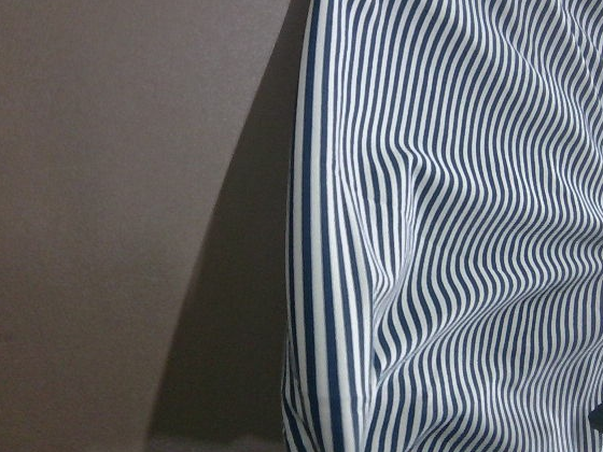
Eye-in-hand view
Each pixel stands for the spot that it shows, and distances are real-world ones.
Q1. Please compute the straight-line distance between the spot at pixel (221, 45) and the spot at pixel (386, 203).
A1. Approximately 89 millimetres.

Q2. Please compute the straight-line distance between the spot at pixel (482, 320) and the spot at pixel (419, 88).
A2. Approximately 114 millimetres.

Q3. Please compute the straight-line distance between the spot at pixel (22, 224) and the spot at pixel (545, 185).
A3. Approximately 257 millimetres.

Q4. Has the spot at pixel (545, 185) got more than 500 millimetres of space between it and the camera?
A4. No.

Q5. Depth reading at the spot at pixel (419, 88)?
A5. Approximately 235 millimetres.

Q6. Does the spot at pixel (22, 224) fall at a range of less than 300 millimetres from the camera?
A6. Yes.

Q7. Depth check: is the spot at pixel (482, 320) in front of the spot at pixel (221, 45) from the camera's point of view?
A7. No.

